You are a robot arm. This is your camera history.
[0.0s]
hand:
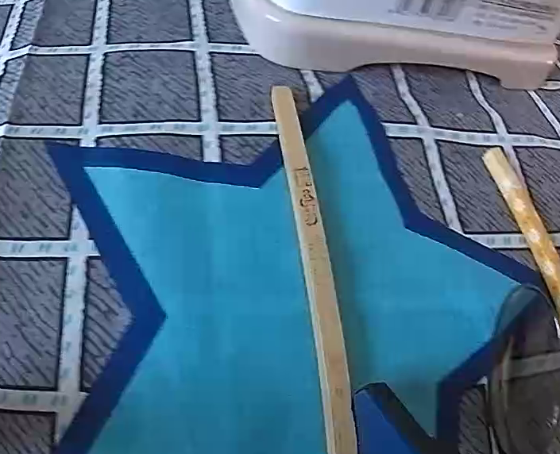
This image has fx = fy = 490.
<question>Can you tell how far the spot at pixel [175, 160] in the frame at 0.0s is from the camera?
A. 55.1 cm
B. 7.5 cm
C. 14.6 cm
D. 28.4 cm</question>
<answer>C</answer>
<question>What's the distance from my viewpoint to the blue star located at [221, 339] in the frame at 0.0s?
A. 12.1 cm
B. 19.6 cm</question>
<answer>A</answer>
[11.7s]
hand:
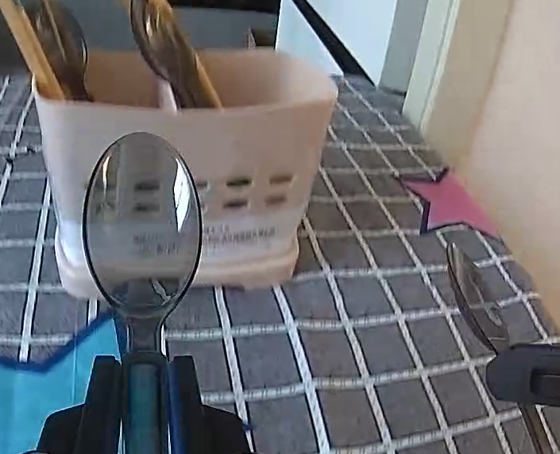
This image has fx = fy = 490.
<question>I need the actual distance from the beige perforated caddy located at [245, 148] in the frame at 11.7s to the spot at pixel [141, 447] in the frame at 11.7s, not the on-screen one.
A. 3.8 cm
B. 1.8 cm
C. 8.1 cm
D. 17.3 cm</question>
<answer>D</answer>
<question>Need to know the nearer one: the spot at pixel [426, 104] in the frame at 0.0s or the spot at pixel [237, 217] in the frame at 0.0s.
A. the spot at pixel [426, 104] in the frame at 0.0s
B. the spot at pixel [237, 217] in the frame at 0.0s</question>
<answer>B</answer>
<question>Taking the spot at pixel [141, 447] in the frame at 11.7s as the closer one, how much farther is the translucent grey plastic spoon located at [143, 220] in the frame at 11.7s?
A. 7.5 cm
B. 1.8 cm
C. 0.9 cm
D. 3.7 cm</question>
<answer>D</answer>
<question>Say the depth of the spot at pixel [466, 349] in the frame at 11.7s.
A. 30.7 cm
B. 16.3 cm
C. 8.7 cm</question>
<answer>A</answer>
